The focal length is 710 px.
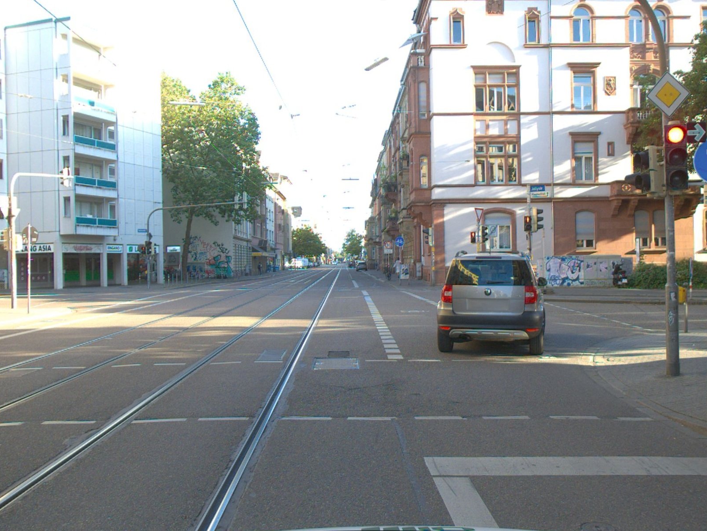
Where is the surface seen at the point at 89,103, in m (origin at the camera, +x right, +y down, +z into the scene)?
(-19.29, -11.25, 52.85)

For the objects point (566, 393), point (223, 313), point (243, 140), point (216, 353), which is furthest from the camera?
point (243, 140)

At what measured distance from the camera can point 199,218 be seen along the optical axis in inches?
3053

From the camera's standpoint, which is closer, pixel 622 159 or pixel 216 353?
pixel 216 353

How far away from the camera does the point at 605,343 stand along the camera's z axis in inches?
528

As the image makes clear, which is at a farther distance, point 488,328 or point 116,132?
point 116,132

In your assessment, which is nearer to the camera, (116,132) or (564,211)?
(564,211)

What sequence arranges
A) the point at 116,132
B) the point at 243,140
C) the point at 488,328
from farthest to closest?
1. the point at 243,140
2. the point at 116,132
3. the point at 488,328

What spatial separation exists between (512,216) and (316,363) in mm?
33019

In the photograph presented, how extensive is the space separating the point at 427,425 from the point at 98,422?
3255 mm

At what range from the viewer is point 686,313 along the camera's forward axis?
15.1m

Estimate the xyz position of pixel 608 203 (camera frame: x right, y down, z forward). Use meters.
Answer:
(15.15, -3.52, 41.91)

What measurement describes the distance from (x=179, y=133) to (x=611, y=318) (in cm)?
5365

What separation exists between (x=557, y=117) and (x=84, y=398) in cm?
3810

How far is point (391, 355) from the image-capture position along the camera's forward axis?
11.7 m

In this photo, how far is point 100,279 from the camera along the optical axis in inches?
2437

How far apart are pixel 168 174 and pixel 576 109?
46.5 metres

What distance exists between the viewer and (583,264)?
123 feet

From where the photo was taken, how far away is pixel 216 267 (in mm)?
77522

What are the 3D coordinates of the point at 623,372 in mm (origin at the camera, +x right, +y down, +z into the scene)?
(3777, 1425, 9855)

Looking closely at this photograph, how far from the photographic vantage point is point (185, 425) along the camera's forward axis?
6937 millimetres

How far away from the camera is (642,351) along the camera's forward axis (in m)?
11.7

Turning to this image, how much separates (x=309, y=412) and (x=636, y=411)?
350cm
